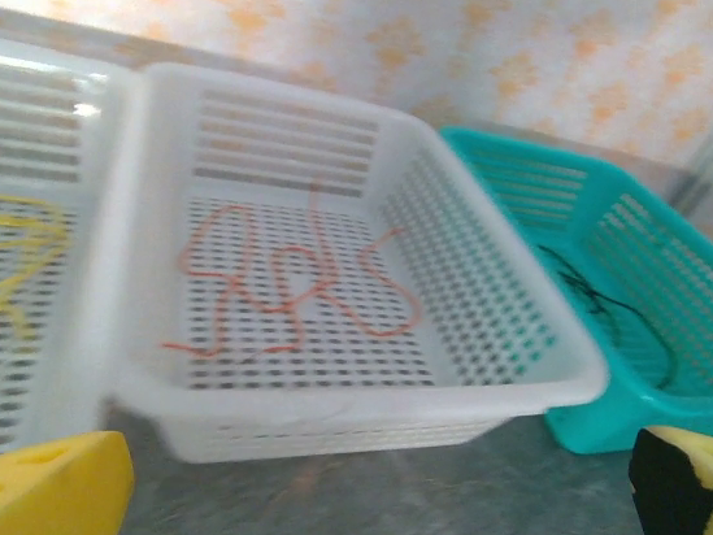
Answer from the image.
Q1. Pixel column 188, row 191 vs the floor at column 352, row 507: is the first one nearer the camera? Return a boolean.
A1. false

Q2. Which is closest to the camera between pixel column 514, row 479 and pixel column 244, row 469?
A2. pixel column 244, row 469

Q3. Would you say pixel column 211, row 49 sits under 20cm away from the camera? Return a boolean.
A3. false

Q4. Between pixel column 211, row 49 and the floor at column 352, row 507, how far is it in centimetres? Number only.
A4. 39.5

